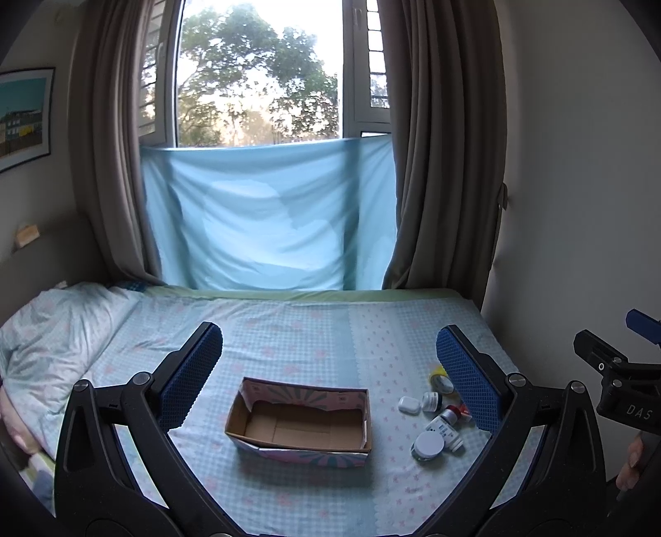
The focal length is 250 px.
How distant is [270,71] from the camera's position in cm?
94.8

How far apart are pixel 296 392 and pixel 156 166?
125.0 centimetres

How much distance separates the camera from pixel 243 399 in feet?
1.76

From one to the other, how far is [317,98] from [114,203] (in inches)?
42.04

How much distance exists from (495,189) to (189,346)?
1111 millimetres

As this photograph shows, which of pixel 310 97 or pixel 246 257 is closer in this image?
pixel 310 97

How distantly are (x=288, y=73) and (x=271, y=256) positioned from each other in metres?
0.92

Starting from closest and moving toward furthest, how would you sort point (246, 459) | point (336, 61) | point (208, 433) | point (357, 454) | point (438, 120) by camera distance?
1. point (357, 454)
2. point (246, 459)
3. point (208, 433)
4. point (438, 120)
5. point (336, 61)

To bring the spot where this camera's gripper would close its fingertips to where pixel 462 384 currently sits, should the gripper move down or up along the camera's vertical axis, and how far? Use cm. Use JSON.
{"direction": "down", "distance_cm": 2.0}

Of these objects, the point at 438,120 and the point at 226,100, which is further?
the point at 226,100

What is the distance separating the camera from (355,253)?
1280 millimetres

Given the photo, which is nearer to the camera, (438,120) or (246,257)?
(438,120)

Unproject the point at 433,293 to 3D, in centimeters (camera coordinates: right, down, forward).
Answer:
(45.1, 18.1, 105.3)

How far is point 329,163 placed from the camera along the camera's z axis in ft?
3.57

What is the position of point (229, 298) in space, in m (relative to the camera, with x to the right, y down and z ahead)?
(-0.435, 0.196, 1.028)

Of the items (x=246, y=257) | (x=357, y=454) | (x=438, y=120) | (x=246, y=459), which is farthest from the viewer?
(x=246, y=257)

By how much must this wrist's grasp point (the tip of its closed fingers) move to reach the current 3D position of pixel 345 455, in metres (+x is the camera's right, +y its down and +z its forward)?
(0.031, 0.384, 0.272)

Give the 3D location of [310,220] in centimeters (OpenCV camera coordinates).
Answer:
(-9.9, -15.2, 120.0)

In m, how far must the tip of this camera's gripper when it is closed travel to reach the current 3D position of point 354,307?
0.88

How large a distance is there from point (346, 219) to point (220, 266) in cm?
73.0

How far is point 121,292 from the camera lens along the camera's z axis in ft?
2.93

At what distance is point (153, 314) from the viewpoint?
894 mm

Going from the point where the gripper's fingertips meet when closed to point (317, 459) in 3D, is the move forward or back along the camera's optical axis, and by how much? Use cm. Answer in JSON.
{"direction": "forward", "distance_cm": 29.4}

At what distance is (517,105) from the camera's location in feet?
2.28

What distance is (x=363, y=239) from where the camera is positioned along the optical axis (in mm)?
1248

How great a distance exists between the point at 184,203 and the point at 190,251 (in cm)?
27.4

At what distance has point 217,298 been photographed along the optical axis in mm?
1021
